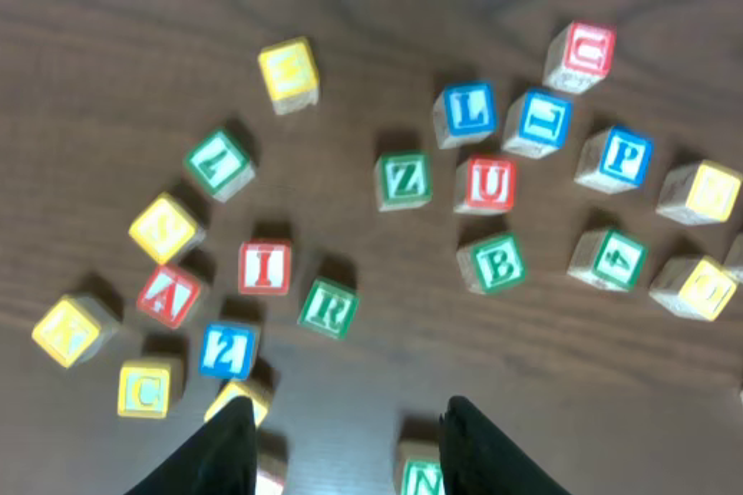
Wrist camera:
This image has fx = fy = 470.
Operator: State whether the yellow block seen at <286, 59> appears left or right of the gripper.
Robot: Left
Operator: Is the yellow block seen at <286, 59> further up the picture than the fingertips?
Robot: Yes
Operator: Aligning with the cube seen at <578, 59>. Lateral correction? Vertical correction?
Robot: 0.149 metres to the right, 0.056 metres up
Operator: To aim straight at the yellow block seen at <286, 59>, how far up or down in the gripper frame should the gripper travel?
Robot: 0.056 metres up
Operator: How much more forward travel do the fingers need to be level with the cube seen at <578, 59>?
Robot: Approx. 0.249 metres
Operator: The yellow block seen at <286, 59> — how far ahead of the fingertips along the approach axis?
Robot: Approx. 0.239 metres
